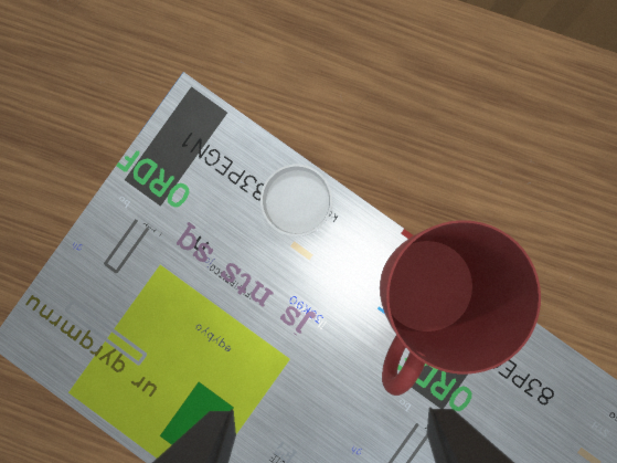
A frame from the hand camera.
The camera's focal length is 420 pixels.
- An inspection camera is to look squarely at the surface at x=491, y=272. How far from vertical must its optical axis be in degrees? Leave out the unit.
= 86
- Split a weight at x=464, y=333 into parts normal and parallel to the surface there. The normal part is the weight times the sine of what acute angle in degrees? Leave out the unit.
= 5
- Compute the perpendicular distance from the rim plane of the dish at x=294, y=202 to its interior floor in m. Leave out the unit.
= 0.008
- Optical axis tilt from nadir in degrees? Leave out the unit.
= 6
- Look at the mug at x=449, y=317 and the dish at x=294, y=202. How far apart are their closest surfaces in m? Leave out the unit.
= 0.052
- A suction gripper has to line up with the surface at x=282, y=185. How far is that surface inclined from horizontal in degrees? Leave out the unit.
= 0
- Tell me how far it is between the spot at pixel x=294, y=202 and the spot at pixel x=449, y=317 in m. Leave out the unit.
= 0.141
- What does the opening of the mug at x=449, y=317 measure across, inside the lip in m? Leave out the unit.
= 0.075
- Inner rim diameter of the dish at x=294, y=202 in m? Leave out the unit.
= 0.049
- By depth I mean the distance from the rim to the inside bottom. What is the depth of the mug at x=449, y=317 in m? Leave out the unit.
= 0.093
